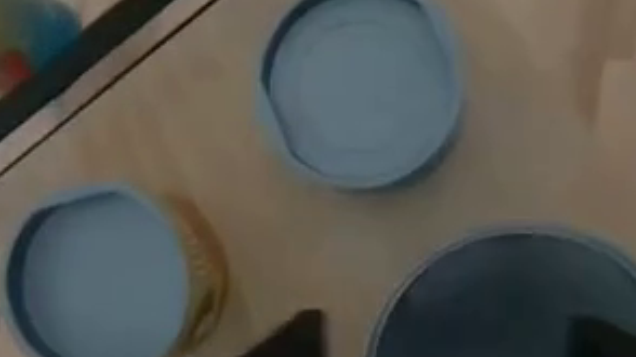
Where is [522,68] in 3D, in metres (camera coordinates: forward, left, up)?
(0.234, -0.069, 0.037)

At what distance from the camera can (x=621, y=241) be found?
222mm

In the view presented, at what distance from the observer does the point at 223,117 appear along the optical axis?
0.256 m

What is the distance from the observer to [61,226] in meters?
0.233

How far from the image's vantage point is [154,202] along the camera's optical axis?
0.225m

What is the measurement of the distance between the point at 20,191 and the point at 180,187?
0.202 feet

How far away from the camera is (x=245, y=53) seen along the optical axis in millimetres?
256

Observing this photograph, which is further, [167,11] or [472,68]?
[167,11]

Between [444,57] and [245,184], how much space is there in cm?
8.5

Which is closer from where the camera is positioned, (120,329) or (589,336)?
(589,336)

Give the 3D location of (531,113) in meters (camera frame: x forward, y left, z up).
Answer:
(0.232, -0.072, 0.022)

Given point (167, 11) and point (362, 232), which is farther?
point (167, 11)

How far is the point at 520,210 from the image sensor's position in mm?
230

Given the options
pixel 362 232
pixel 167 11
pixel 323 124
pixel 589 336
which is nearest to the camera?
pixel 589 336

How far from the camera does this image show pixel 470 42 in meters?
0.238

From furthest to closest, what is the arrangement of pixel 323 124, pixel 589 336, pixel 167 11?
1. pixel 167 11
2. pixel 323 124
3. pixel 589 336

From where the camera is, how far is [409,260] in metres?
0.237

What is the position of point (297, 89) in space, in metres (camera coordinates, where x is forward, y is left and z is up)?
(0.223, 0.006, 0.027)

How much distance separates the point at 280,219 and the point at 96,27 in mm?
84

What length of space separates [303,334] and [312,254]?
5.92 inches

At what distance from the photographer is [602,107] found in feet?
1.199

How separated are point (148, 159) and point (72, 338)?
6.8 centimetres
